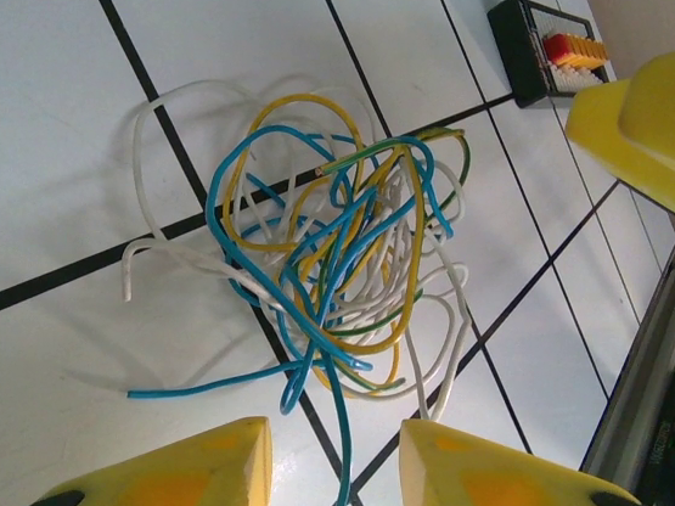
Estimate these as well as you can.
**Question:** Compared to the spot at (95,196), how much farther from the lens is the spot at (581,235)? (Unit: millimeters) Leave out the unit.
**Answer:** 210

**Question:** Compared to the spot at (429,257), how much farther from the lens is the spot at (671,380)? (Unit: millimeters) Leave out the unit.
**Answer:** 176

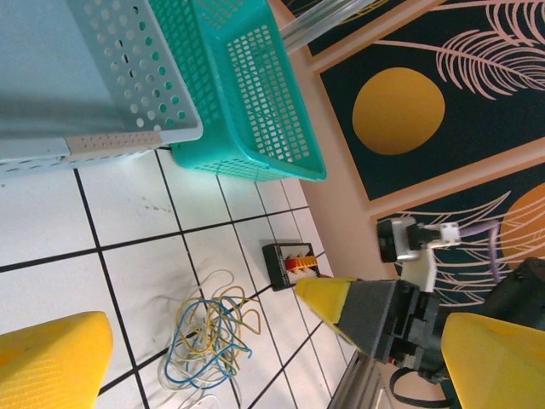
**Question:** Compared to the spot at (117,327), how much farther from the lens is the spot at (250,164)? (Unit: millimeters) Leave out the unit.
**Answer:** 131

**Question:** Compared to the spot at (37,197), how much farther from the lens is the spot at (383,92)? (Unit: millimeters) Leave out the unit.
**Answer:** 456

